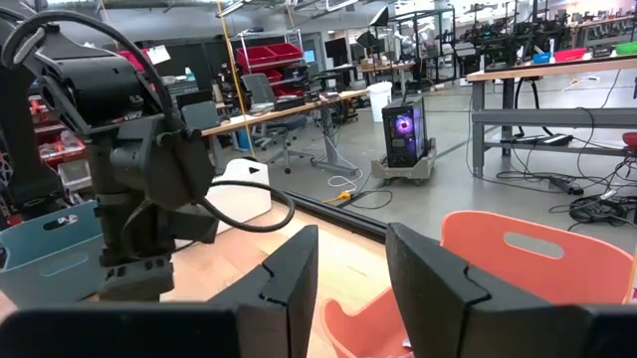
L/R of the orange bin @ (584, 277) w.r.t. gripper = Right.
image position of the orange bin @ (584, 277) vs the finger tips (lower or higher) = Lower.
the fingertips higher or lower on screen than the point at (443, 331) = Higher.
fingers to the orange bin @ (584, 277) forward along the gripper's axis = 11.3 cm.
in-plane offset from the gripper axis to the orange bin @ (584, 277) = 19.7 cm to the right, then 10.3 cm down.
